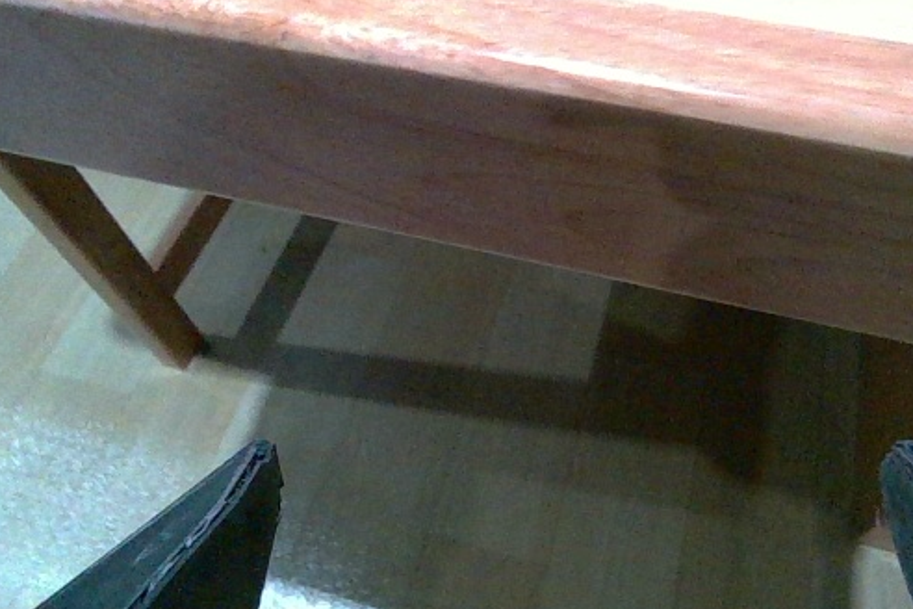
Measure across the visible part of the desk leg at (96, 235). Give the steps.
Real span ~ 5.1 cm
Edges: (69, 260), (113, 220)
Span in the image = sqrt((113 - 69)**2 + (260 - 220)**2) = 59 px
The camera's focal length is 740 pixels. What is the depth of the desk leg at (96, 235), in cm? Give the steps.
Depth = focal length * real span / span in the image = 740 * 5.1 / 59 = 64.0 cm
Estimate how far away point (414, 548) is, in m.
0.741
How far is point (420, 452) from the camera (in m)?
0.792
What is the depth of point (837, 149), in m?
0.101
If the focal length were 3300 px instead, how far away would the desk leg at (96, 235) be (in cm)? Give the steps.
Depth = focal length * real span / span in the image = 3300 * 5.1 / 59 = 285.3 cm
